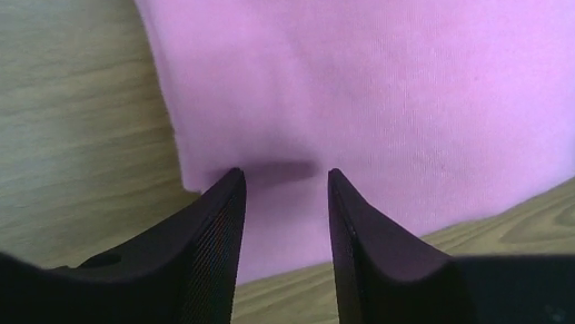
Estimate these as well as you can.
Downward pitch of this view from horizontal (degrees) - 60 deg
